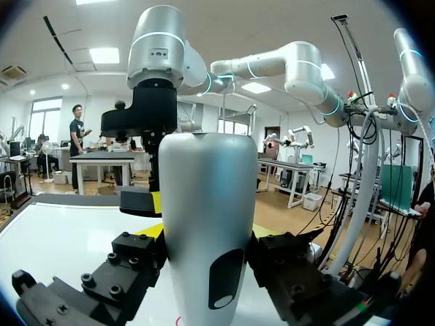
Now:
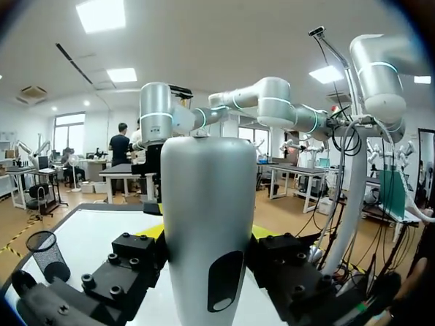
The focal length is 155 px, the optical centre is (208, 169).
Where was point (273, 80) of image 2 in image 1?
[305, 44]
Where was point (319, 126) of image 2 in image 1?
[339, 109]
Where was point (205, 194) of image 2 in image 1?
moved
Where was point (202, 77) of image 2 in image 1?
hidden
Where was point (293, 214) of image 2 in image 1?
[277, 209]
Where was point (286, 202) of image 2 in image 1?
[268, 197]
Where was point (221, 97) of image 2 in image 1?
[229, 64]
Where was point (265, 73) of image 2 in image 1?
hidden
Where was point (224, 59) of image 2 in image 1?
[214, 45]
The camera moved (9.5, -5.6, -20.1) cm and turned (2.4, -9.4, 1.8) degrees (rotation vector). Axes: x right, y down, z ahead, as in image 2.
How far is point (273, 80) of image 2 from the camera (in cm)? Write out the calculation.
In image 1: (305, 44)
Lens distortion: too large to triangulate
Estimated depth ~ 43.9 cm
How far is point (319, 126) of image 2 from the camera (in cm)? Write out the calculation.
In image 1: (339, 109)
Lens distortion: too large to triangulate
Estimated depth ~ 53.5 cm
